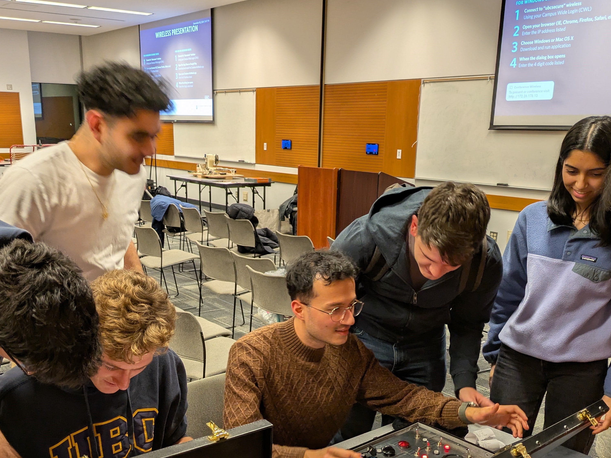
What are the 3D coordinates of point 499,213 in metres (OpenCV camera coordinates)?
(2.08, -0.16, 5.79)

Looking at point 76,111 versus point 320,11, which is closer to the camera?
point 320,11

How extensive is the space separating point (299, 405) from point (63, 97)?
12.6 m

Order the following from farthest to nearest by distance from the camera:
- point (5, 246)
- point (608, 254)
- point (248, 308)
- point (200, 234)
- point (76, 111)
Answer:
1. point (76, 111)
2. point (200, 234)
3. point (248, 308)
4. point (608, 254)
5. point (5, 246)

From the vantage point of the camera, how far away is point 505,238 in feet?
18.8

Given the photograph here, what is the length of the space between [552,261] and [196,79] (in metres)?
8.59

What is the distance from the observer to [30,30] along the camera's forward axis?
11373mm

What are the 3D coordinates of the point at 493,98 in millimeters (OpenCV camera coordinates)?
(1931, -1342, 5567)

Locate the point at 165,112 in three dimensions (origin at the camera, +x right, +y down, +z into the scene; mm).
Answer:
(-420, -347, 1573)

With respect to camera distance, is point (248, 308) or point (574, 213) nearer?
point (574, 213)

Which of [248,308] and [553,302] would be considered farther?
[248,308]

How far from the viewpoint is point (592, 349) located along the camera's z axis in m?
1.58

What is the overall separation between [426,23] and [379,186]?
2.75 m

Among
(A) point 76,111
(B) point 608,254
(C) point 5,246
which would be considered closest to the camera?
(C) point 5,246

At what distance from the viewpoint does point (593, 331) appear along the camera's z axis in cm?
159

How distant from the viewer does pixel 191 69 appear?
30.8 feet

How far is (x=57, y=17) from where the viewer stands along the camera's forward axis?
9667 mm

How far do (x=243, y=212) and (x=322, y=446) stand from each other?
4.10 m

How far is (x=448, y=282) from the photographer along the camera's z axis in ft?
5.23

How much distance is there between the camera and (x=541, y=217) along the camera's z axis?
1679 millimetres

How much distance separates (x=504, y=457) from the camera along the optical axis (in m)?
0.97

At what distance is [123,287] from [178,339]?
1258mm

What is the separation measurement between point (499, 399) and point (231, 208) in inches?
165
